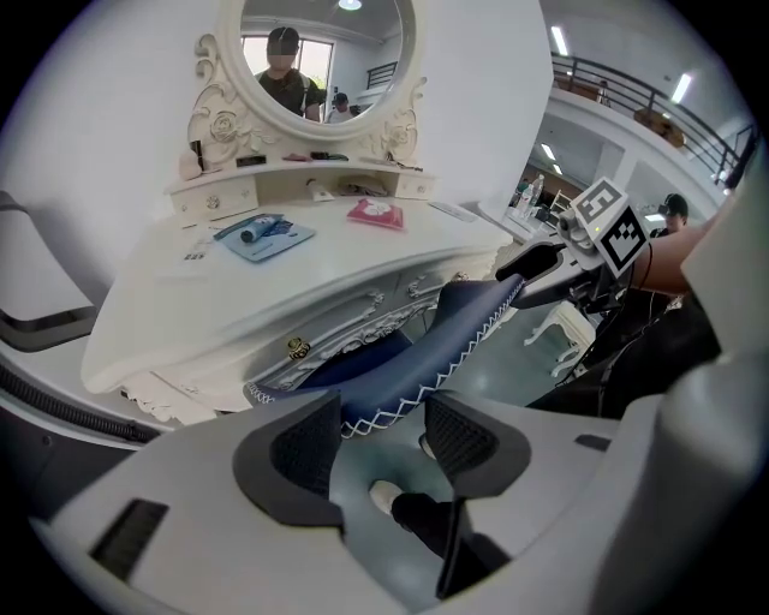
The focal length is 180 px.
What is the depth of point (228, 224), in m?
0.26
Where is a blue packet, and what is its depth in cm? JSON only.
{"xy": [266, 232], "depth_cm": 24.0}
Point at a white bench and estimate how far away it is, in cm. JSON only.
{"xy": [240, 299], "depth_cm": 16.2}
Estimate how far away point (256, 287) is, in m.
0.18
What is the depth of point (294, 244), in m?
0.24
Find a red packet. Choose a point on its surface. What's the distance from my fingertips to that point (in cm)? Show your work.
Where the fingertips would meet: pixel (396, 389), depth ≈ 11.0 cm
Red packet: pixel (376, 212), depth ≈ 32.8 cm
Forward = object depth − fingertip depth = 32.8 − 11.0 = 21.8 cm
Right of the fingertips ≈ -2.2 cm
Down from the fingertips ≈ -23.7 cm
Straight-line distance = √(forward² + right² + down²) = √(21.8² + (-2.2)² + (-23.7)²) = 32.3 cm
